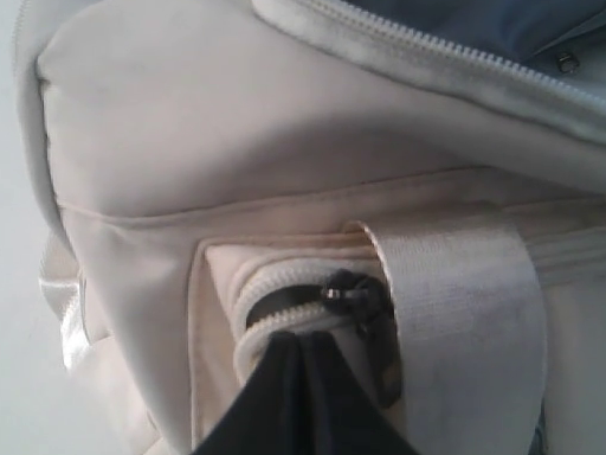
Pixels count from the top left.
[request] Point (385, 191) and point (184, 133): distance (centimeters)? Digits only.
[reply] 4.4
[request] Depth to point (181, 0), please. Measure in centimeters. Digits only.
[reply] 12.6
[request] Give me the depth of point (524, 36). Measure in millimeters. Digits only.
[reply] 303
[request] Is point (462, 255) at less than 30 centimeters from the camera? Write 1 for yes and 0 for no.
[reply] 1
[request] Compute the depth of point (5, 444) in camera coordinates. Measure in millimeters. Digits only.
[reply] 239
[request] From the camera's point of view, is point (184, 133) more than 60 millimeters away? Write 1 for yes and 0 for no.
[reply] 1
